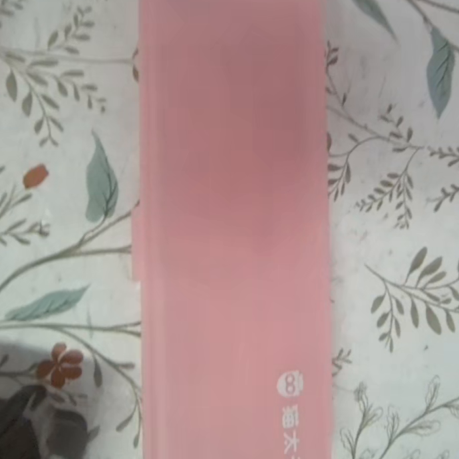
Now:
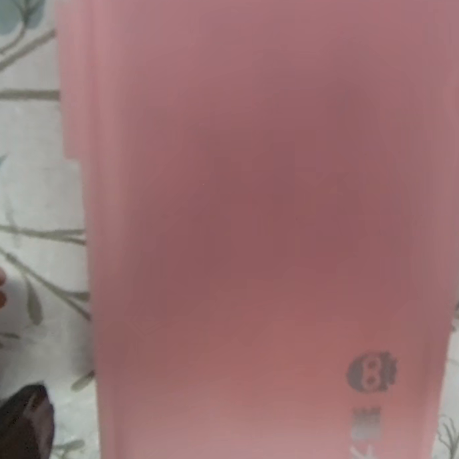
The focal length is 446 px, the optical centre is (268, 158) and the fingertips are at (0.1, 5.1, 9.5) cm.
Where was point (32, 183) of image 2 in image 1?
[103, 299]
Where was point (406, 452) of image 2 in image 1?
[316, 435]
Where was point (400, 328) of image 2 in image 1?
[303, 354]
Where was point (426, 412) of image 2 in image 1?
[324, 410]
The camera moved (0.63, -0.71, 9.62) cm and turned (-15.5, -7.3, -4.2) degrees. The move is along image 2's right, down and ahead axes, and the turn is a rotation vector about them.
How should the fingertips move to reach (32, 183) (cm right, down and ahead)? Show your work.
Same point in image 1: (103, 299)
Lens distortion: small
Corrected for the turn = (103, 299) rotated by (15.5, 7.3, 4.2) degrees = (166, 162)
Disparity in x = 166 - 32 = 134 px
Pixels from centre = 166 - 268 = -102 px
Depth = (focal length · move right - pixels from centre · move ahead) / disparity = (446 · 0.63 - (-102) · 9.62) / 134 = (280.98 - (-981.24)) / 134 = 1262.22 / 134 = 9.4 cm
Right of the camera = (x - centre x) · depth / focal length = (32 - 268) · 9.4 / 446 = -5.0 cm
Down from the camera = (y - centre y) · depth / focal length = (183 - 158) · 9.4 / 446 = 0.5 cm
Offset = (right, down, depth) - fingertips = (-5.0, 0.5, 9.4) - (0.1, 5.1, 9.5) = (-5.1, -4.6, -0.1) cm
Is that point where the fingertips would close? no
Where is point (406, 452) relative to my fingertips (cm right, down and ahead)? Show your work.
Same point in image 1: (316, 435)
Lens distortion: small
Corrected for the turn = (316, 435) rotated by (15.5, 7.3, 4.2) degrees = (351, 296)
Disparity in y = 296 - 452 = -156 px
Pixels from centre = 296 - 158 = 138 px
Depth = (focal length · move down - pixels from centre · move ahead) / disparity = (446 · (-0.71) - 138 · 9.62) / (-156) = (-316.66 - 1327.56) / (-156) = -1644.22 / (-156) = 10.5 cm
Right of the camera ≈ 3.3 cm
Down from the camera ≈ 6.4 cm
Offset = (right, down, depth) - fingertips = (3.3, 6.4, 10.5) - (0.1, 5.1, 9.5) = (3.2, 1.3, 1.0) cm
Is that point where the fingertips would close? maybe
